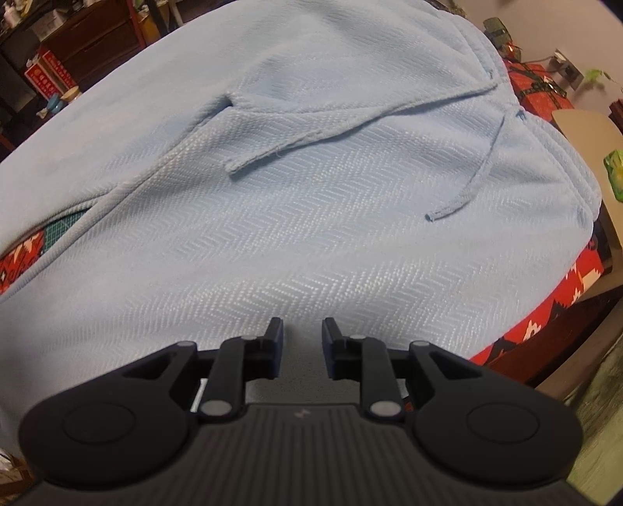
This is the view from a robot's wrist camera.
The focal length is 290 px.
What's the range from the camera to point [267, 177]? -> 22.8cm
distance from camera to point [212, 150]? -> 22.5cm
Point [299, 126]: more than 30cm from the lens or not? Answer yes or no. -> no
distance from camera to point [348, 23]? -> 23.0cm
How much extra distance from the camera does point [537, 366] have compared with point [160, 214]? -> 39.0cm
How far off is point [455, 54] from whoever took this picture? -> 21.9cm
